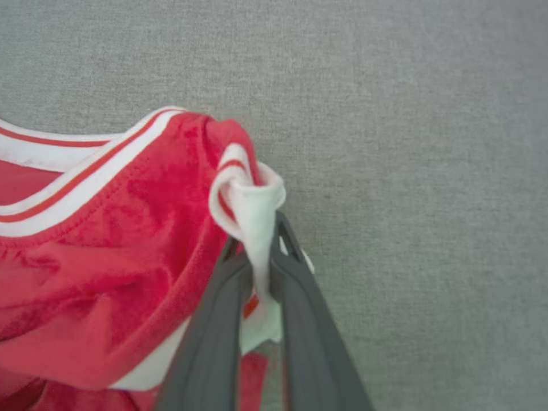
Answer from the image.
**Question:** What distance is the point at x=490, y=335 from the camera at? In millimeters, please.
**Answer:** 142 mm

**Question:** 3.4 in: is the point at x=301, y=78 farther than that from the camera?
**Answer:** yes

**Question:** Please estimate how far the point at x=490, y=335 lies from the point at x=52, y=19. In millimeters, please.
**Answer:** 316 mm

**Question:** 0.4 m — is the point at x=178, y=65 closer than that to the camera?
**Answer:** yes

